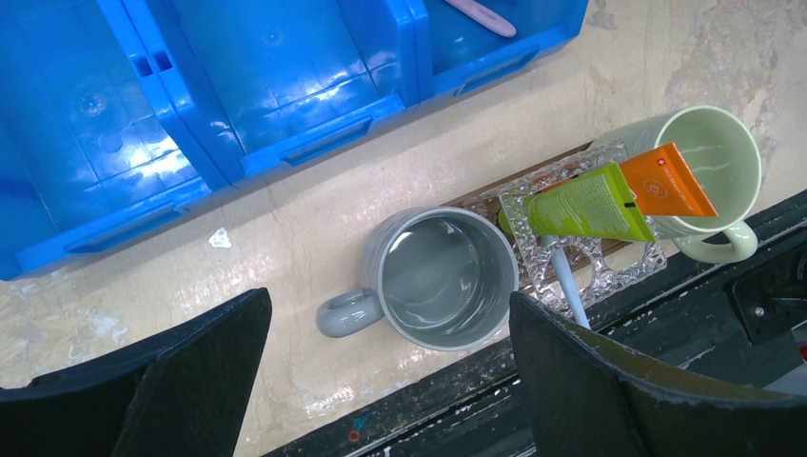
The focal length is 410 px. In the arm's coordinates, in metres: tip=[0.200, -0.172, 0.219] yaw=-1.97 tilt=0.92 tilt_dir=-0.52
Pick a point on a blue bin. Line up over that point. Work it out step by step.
Blue bin: pixel (99, 178)
Spot straight below the gripper: (366, 281)
Offset right in the image ~ -0.207 m
Offset up in the image ~ 0.077 m
Image right, in the arm's axes = (cos(yaw), sin(yaw)) = (cos(-1.97), sin(-1.97)) = (-0.389, -0.921)
Image up, in the arm's axes = (-sin(yaw), cos(yaw)) = (0.921, -0.389)
Move = offset right * image right + offset up * image up = -0.207 * (-0.389, -0.921) + 0.077 * (0.921, -0.389) = (0.151, 0.161) m
Goal = tip + move = (0.200, -0.172) + (0.151, 0.161) = (0.351, -0.011) m
Distance to move = sqrt(0.151**2 + 0.161**2) = 0.221 m
Lined up already (within 0.02 m)? 0.221 >= 0.02, so no
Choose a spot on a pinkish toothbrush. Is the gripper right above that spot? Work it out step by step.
Pinkish toothbrush: pixel (497, 24)
Spot straight below the gripper: (366, 281)
Offset right in the image ~ 0.123 m
Offset up in the image ~ 0.234 m
Image right, in the arm's axes = (cos(yaw), sin(yaw)) = (cos(-1.97), sin(-1.97)) = (-0.389, -0.921)
Image up, in the arm's axes = (-sin(yaw), cos(yaw)) = (0.921, -0.389)
Move = offset right * image right + offset up * image up = 0.123 * (-0.389, -0.921) + 0.234 * (0.921, -0.389) = (0.168, -0.204) m
Goal = tip + move = (0.200, -0.172) + (0.168, -0.204) = (0.368, -0.376) m
Distance to move = sqrt(0.168**2 + (-0.204)**2) = 0.264 m
Lined up (within 0.02 m)? 0.264 >= 0.02, so no
